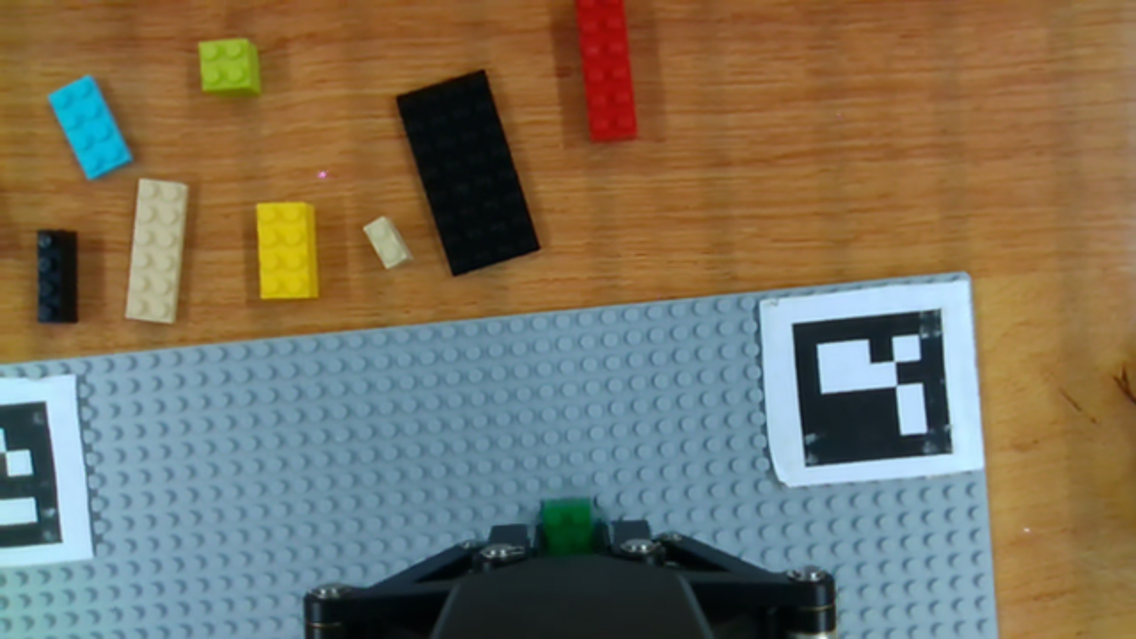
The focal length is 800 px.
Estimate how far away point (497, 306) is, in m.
0.28
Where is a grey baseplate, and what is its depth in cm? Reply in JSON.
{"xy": [355, 442], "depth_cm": 28.0}
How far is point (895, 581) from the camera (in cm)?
27.9
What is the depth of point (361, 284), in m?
0.28
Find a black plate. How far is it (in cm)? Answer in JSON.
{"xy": [465, 146], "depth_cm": 27.4}
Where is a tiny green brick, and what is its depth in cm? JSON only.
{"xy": [568, 520], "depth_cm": 26.7}
